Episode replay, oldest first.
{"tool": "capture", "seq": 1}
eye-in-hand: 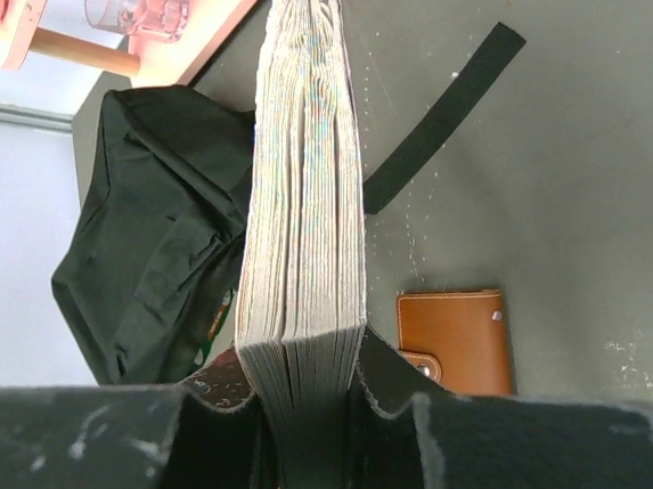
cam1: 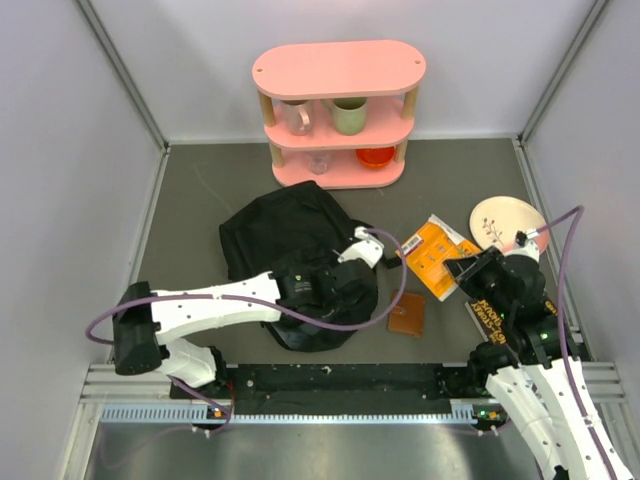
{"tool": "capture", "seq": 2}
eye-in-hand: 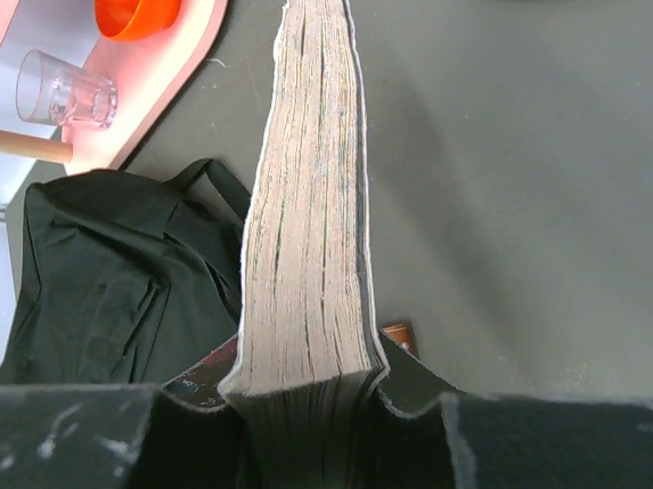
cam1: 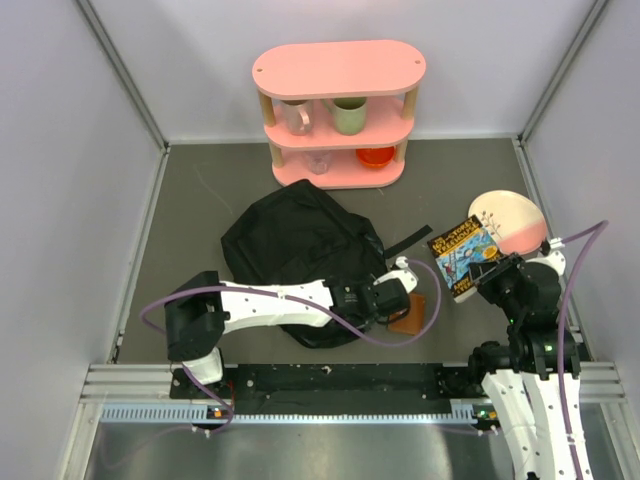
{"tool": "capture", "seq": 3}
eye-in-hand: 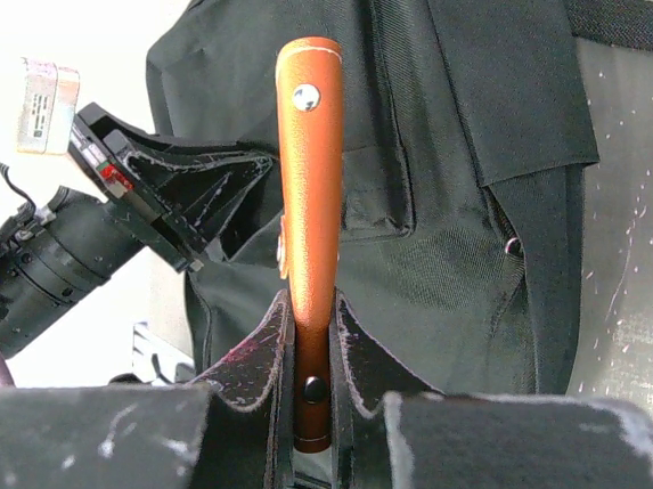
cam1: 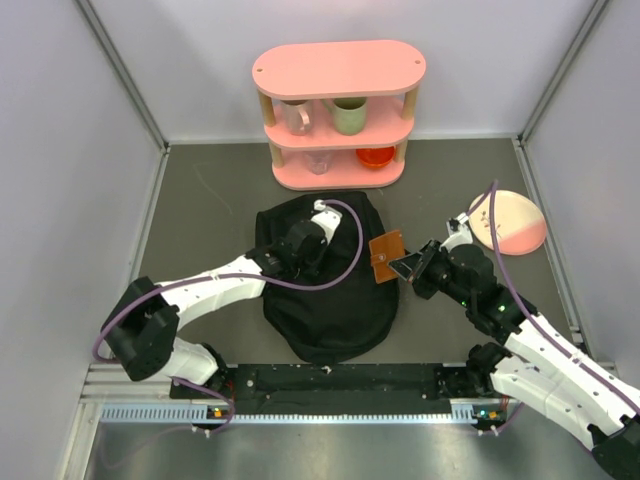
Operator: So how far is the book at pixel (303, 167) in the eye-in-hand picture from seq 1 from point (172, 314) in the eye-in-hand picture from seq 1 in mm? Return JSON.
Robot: {"value_mm": 411}
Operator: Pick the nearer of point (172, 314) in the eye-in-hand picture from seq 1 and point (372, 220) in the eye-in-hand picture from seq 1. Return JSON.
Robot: {"value": "point (372, 220) in the eye-in-hand picture from seq 1"}
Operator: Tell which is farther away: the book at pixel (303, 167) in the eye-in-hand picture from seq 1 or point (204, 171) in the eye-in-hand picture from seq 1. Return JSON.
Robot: {"value": "point (204, 171) in the eye-in-hand picture from seq 1"}
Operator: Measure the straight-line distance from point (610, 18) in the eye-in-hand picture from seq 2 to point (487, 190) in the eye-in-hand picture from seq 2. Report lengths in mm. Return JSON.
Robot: {"value_mm": 119}
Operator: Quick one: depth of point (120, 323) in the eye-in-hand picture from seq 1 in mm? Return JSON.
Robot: {"value_mm": 491}
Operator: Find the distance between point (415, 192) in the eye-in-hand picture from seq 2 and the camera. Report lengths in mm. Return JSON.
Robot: {"value_mm": 327}
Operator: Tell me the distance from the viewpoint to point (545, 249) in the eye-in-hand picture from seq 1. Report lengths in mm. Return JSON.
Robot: {"value_mm": 269}
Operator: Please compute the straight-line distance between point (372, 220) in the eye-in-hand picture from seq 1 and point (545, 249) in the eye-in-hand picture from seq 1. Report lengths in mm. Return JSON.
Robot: {"value_mm": 135}
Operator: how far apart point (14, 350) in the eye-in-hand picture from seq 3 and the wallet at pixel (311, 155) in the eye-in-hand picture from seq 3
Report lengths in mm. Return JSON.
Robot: {"value_mm": 247}
